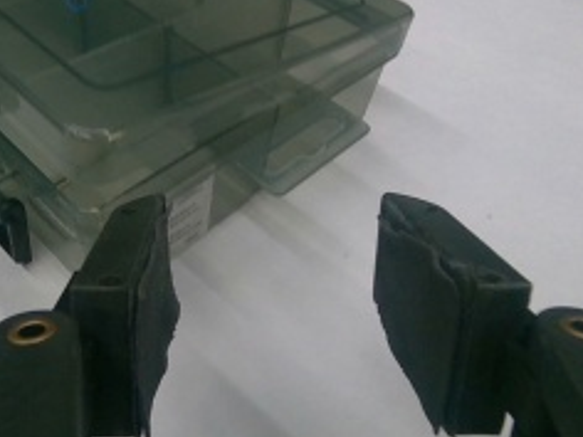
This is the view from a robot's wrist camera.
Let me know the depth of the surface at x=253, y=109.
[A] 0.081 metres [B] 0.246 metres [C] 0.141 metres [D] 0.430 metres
C
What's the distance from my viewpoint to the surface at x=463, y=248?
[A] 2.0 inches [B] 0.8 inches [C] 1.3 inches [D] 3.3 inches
D
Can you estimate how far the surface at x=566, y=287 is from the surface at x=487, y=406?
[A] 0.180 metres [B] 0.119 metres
B
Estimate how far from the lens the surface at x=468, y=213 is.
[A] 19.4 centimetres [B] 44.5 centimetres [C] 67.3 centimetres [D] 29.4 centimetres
A
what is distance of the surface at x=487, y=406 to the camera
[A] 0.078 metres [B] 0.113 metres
A
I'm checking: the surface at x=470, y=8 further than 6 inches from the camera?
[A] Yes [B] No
A
